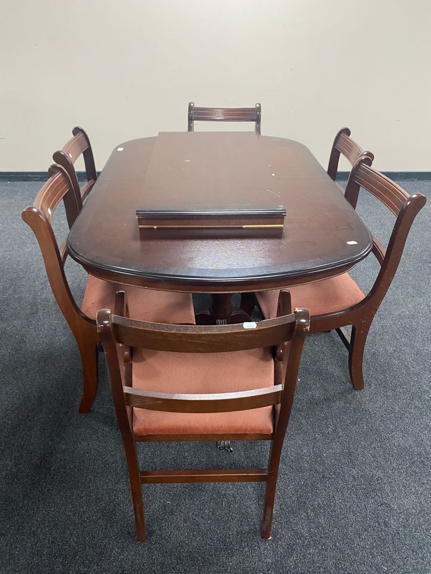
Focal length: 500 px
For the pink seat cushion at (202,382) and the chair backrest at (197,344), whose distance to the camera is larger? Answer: The farther one is the pink seat cushion.
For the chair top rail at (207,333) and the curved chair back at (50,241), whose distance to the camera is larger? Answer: The farther one is the curved chair back.
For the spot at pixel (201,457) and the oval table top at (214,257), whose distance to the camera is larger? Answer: The farther one is the spot at pixel (201,457).
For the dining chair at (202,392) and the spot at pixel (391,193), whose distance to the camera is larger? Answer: The farther one is the spot at pixel (391,193).
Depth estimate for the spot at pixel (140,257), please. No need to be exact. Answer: Roughly 136 centimeters from the viewpoint.
